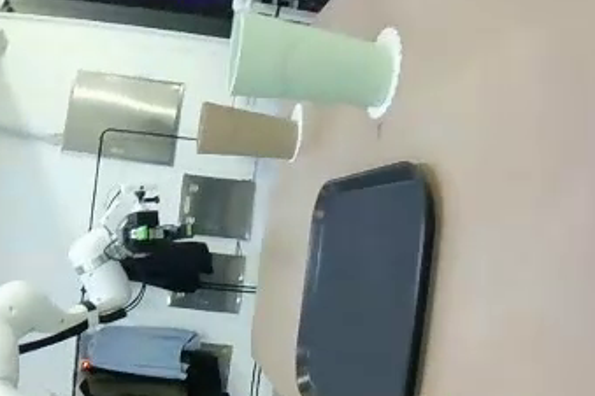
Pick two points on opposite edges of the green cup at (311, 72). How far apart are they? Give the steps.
Actual size ≈ 7.2 cm
Edges: (308, 100), (317, 28)
Size in the image = √((317 − 308)² + (100 − 28)²) = 73 px
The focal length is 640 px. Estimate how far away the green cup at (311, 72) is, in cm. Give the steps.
Distance from the camera = focal length × actual size ÷ size in the image = 640 × 7.2 ÷ 73 = 63.1 cm
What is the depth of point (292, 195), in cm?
99.5
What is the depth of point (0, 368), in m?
1.028
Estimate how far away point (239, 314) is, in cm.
450.3
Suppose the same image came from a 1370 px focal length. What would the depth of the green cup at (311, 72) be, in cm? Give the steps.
Distance from the camera = focal length × actual size ÷ size in the image = 1370 × 7.2 ÷ 73 = 135.1 cm
